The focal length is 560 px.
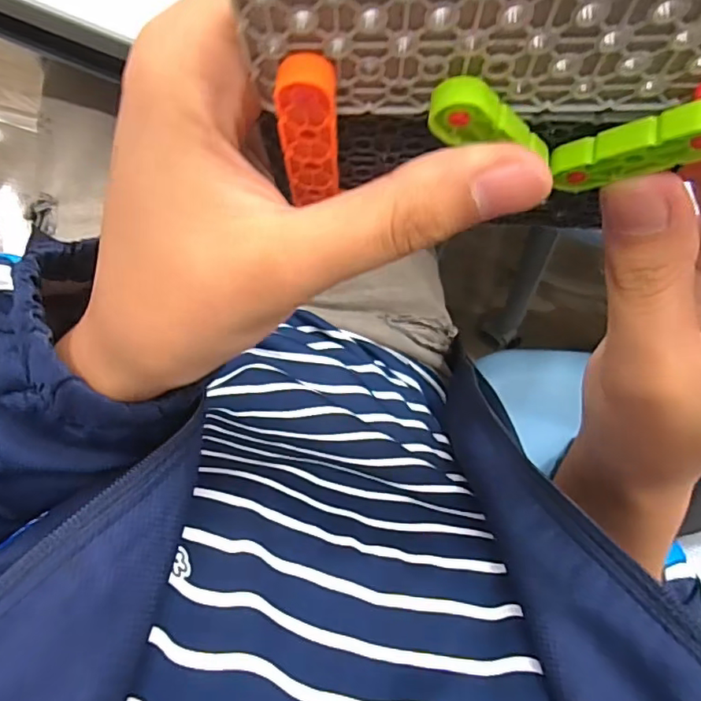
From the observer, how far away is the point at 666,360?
155 mm

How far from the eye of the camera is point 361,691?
0.172 meters

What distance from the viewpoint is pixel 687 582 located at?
1.089 ft

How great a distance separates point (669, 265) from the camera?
0.144m

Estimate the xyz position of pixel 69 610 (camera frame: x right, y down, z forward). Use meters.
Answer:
(-0.069, 0.063, 0.131)

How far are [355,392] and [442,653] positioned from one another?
0.177m

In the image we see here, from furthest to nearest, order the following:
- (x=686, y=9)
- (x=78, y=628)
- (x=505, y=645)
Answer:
(x=505, y=645), (x=78, y=628), (x=686, y=9)

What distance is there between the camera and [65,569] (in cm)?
13.6

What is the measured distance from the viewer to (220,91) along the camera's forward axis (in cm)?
11.6

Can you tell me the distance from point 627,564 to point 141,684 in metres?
0.151

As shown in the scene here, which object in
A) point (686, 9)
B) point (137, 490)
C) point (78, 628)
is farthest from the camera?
point (137, 490)

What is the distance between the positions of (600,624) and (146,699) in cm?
13.4

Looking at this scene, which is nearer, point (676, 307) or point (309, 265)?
point (309, 265)

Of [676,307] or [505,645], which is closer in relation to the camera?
[676,307]

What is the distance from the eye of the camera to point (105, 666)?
0.131 metres

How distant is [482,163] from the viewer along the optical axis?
11.6 cm

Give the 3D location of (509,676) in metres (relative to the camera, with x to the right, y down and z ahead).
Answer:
(0.049, 0.102, 0.182)

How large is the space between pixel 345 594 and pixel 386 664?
2.6cm

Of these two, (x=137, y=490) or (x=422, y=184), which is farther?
(x=137, y=490)

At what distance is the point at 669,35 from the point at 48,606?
7.00 inches

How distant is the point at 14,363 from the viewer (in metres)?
0.176

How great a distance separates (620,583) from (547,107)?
0.473ft

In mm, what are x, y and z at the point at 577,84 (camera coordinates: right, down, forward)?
(46, -55, 121)
